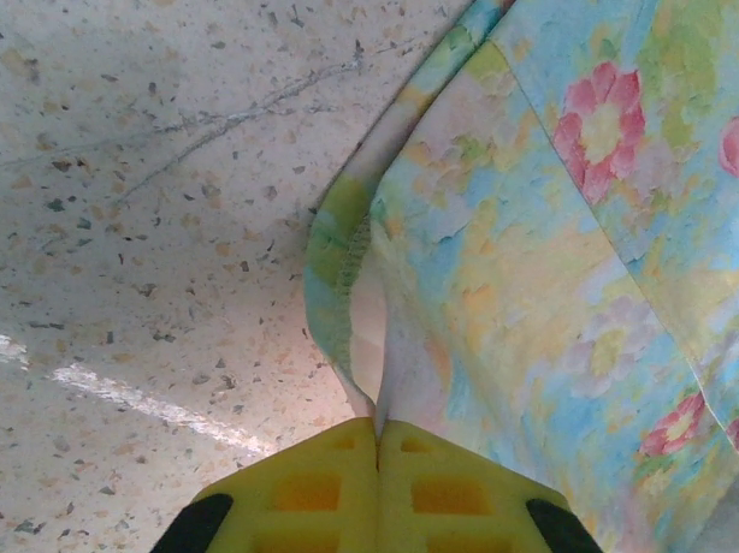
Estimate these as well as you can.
More than 5 inches between the camera and the floral skirt at 563,266? Reply YES or NO. YES
I'm trying to figure out if point 602,143 or point 394,116 is closer to the camera. Which? point 394,116
Find the depth of point 158,231. (in inches) about 4.2 inches
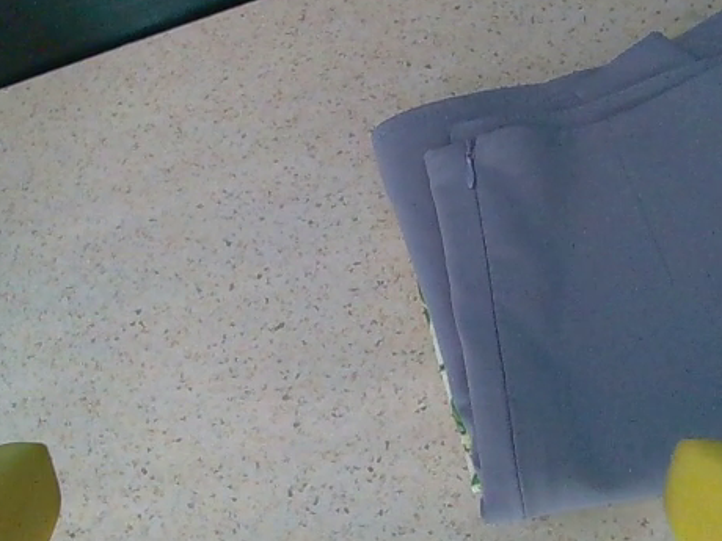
More than 20 inches between the camera and point 388,76? Reply YES or NO. NO
I'm trying to figure out if point 52,413 or the lavender skirt at 647,319 is closer to the camera. Which? the lavender skirt at 647,319
Find the depth of point 368,113. (in inches) about 16.5 inches
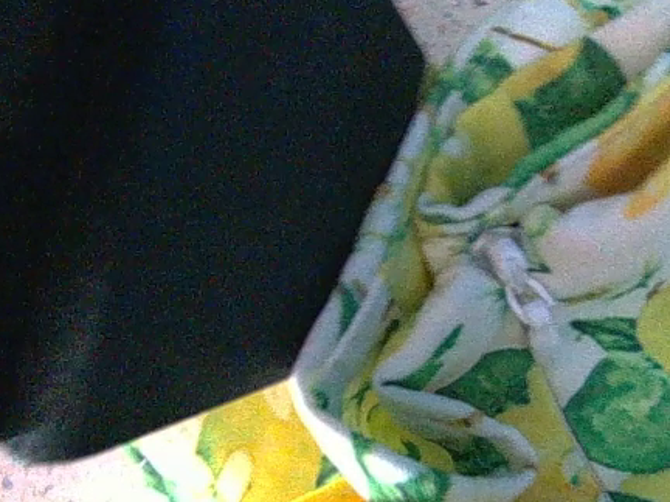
More than 3 inches between the camera and point 290,191? Reply YES or NO. NO
I'm trying to figure out if point 310,110 or point 531,288 is closer to the camera. Which? point 310,110
Find the depth of point 644,422. (in inches) about 3.6 inches
